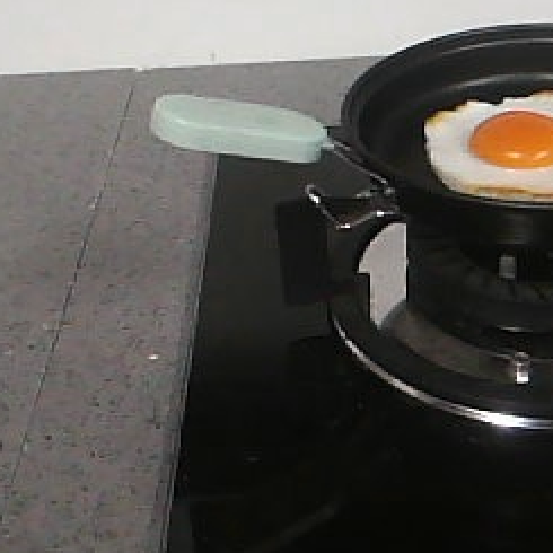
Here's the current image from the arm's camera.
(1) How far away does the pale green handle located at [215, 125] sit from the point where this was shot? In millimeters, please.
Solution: Relative to the camera, the pale green handle located at [215, 125] sits at a depth of 387 millimeters.
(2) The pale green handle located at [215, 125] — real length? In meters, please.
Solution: The longest visible dimension of the pale green handle located at [215, 125] is 0.064 meters.
